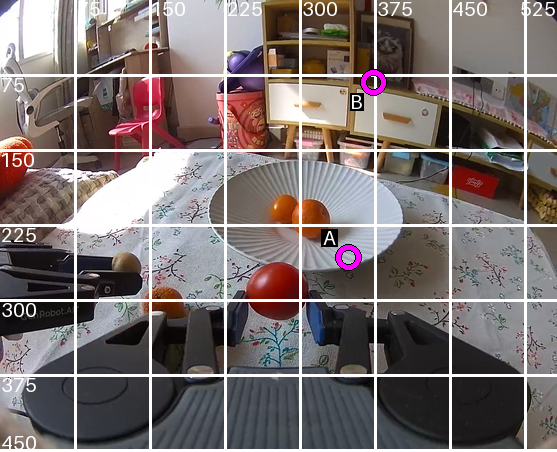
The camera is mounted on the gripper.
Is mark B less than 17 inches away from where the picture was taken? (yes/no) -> no
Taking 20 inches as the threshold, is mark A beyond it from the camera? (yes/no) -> no
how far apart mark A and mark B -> 45 inches
